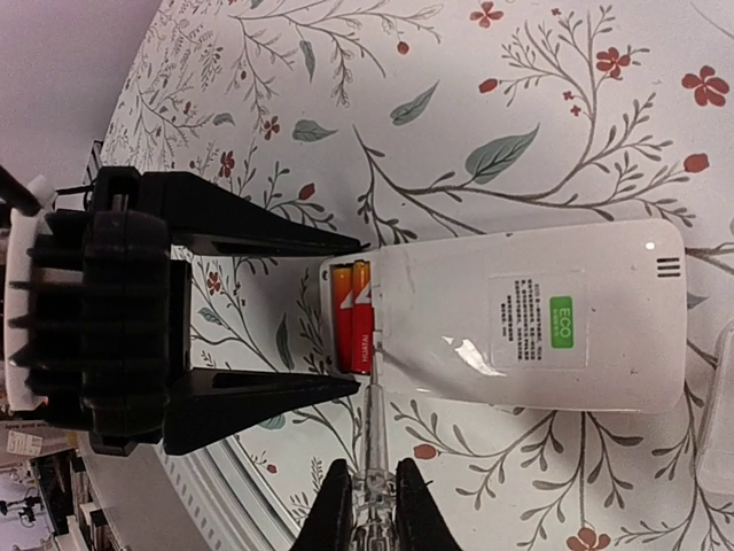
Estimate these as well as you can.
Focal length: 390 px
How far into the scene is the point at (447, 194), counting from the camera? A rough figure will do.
It's about 6 inches away.

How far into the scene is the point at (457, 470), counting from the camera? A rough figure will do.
It's about 5 inches away.

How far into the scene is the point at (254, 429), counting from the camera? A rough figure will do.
It's about 8 inches away.

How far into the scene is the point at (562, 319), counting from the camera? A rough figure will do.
It's about 4 inches away.

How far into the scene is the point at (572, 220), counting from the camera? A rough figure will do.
It's about 5 inches away.

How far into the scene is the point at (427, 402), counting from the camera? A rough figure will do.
It's about 6 inches away.

